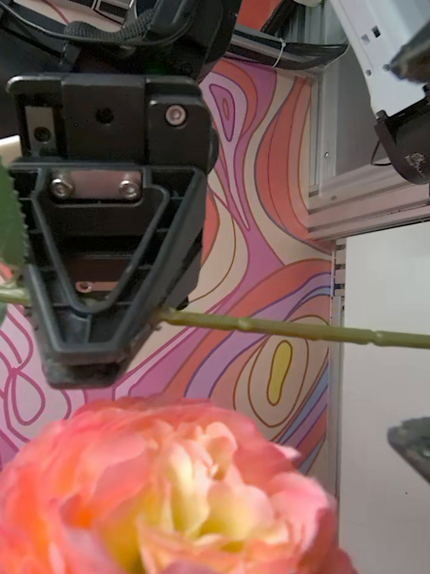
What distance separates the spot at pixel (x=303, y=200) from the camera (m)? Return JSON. {"estimate_m": 0.695}
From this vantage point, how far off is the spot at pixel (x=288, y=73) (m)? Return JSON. {"estimate_m": 0.693}
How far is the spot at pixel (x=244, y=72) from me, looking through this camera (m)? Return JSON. {"estimate_m": 0.657}
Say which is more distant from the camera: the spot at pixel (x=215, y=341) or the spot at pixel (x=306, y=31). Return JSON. {"estimate": "spot at pixel (x=306, y=31)"}
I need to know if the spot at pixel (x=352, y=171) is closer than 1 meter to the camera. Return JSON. {"estimate": true}
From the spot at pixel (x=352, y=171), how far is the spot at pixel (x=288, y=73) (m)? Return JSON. {"estimate_m": 0.213}
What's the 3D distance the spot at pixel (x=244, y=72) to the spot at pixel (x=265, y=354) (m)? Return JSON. {"estimate_m": 0.442}
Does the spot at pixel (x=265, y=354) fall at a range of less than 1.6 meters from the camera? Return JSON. {"estimate": true}
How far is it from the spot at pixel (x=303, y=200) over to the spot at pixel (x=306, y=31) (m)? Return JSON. {"estimate_m": 0.323}
